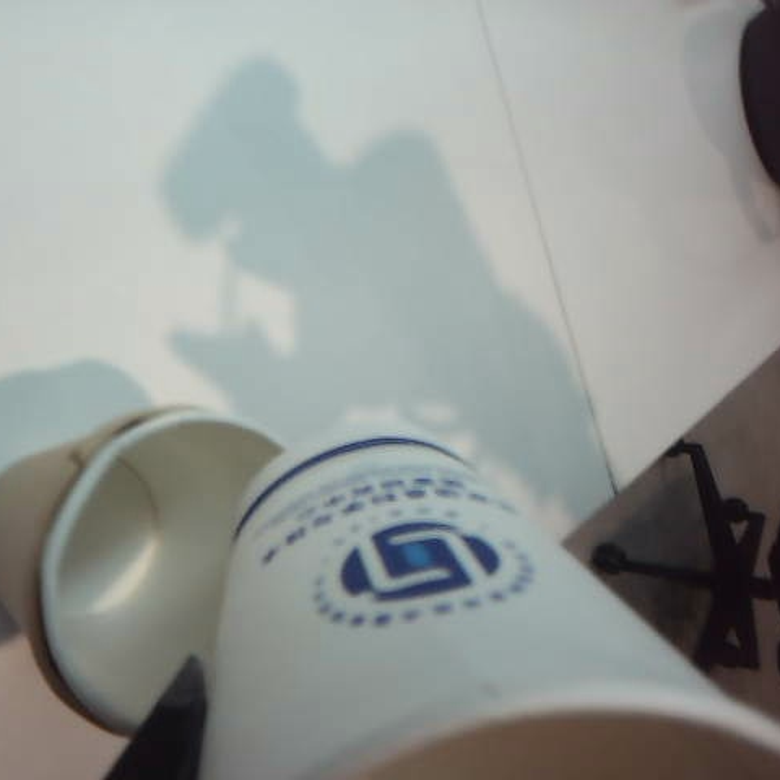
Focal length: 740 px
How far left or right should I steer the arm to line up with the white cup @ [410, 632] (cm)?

right 2.3

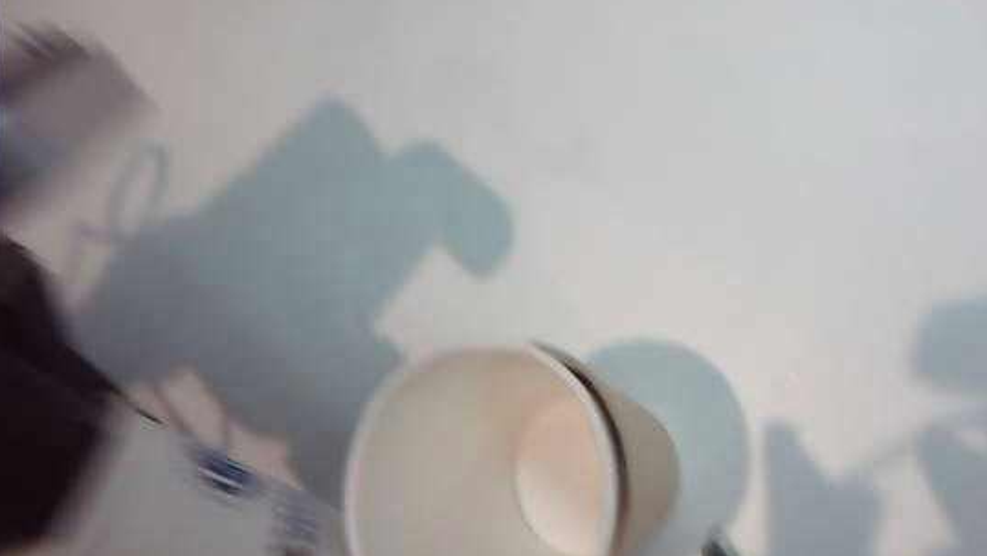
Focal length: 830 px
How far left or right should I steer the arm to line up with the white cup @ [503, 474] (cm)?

left 2.4

